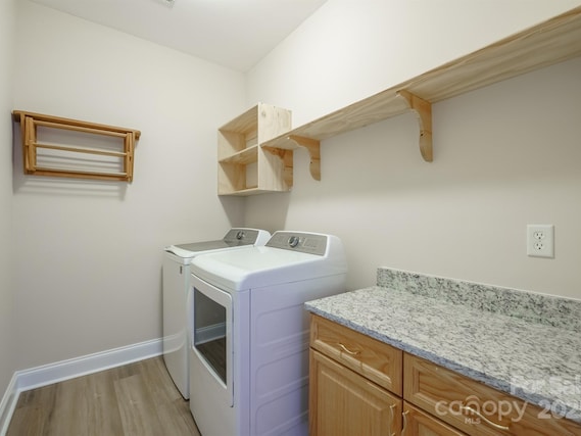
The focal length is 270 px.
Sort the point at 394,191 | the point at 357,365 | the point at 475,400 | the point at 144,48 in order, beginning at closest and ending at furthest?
1. the point at 475,400
2. the point at 357,365
3. the point at 394,191
4. the point at 144,48

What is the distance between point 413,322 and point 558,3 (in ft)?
3.82

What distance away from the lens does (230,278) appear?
118 cm

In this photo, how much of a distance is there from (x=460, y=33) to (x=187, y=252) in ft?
5.96

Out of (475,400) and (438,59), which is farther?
(438,59)

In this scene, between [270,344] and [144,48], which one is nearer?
[270,344]

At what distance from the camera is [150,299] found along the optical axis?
222 cm

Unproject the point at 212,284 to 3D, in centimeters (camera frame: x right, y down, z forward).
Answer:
(-38, 32, 132)

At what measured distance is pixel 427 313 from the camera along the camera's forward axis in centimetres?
104

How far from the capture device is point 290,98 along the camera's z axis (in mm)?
2133

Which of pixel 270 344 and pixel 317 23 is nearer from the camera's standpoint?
pixel 270 344

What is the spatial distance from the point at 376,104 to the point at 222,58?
184 centimetres

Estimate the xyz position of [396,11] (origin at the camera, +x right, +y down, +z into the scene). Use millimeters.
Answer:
(536, -1042, 1378)

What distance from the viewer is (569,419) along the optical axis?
1.78ft

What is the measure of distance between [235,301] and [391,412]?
67 centimetres

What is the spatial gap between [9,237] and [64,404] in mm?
1091

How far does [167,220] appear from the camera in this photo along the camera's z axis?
7.57ft

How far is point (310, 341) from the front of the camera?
117cm

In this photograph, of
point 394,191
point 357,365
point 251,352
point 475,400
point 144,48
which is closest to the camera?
point 475,400

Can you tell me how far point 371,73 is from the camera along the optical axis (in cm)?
152

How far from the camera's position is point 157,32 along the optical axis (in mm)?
2106

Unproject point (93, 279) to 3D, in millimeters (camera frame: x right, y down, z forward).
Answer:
(-1459, 454, 2007)

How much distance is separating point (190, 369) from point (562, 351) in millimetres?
1697
